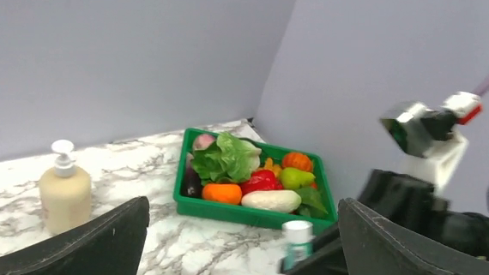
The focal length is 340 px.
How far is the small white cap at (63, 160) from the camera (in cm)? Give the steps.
True size ≈ 6.1 cm
Edges: (62, 139), (64, 176)
Size in the image = √((64 − 62)² + (176 − 139)²) = 37 px
Depth = focal length × true size ÷ size in the image = 340 × 6.1 ÷ 37 = 56.1 cm
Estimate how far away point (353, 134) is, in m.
0.839
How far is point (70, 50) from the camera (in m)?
0.624
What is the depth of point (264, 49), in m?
0.927
